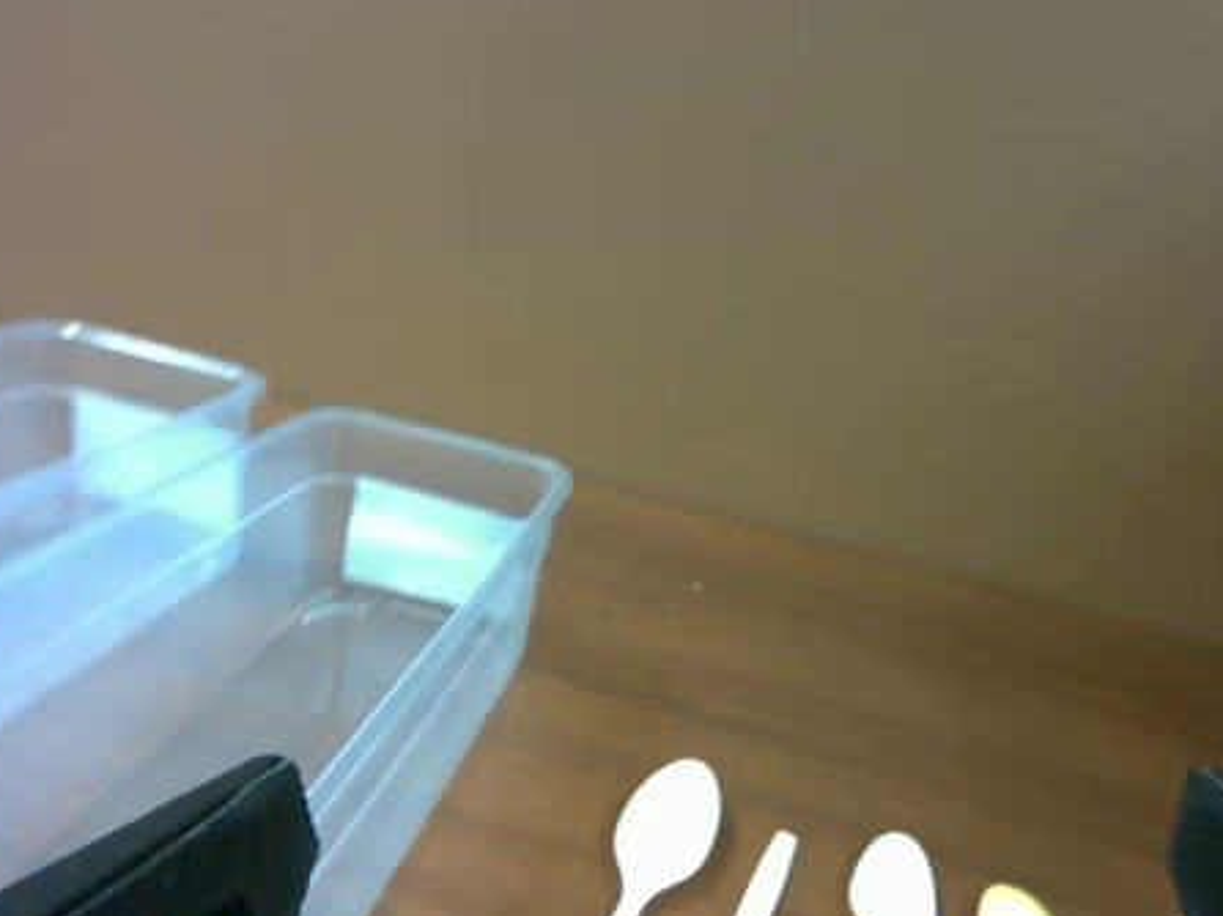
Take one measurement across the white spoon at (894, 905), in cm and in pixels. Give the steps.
True span: about 3.4 cm
Edges: (851, 905), (936, 905)
Span in pixels = 936 - 851 = 85 px
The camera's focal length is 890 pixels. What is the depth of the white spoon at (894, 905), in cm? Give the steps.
Depth = focal length * true span / span in pixels = 890 * 3.4 / 85 = 35.6 cm
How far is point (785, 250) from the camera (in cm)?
57.7
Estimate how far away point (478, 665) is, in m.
0.370
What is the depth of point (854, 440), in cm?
61.8
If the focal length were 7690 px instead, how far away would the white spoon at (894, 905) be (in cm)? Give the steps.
Depth = focal length * true span / span in pixels = 7690 * 3.4 / 85 = 307.6 cm
